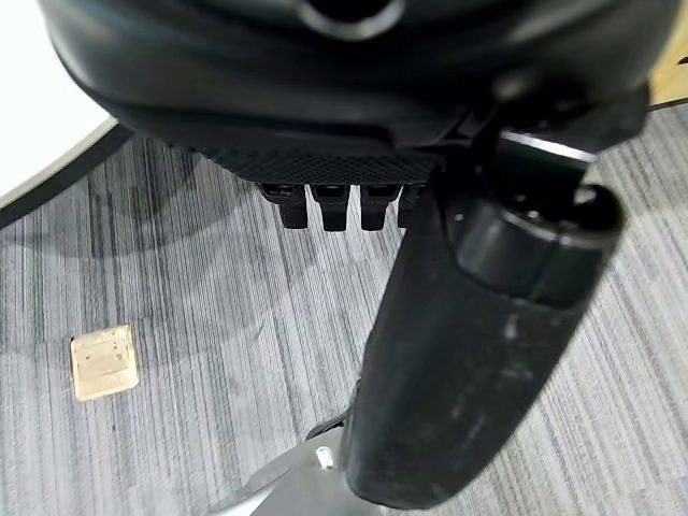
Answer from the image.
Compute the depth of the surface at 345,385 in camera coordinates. Close to 22.6 in.
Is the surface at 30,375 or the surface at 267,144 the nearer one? Should be the surface at 267,144.
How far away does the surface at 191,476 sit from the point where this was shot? The surface at 191,476 sits about 21.4 in away.
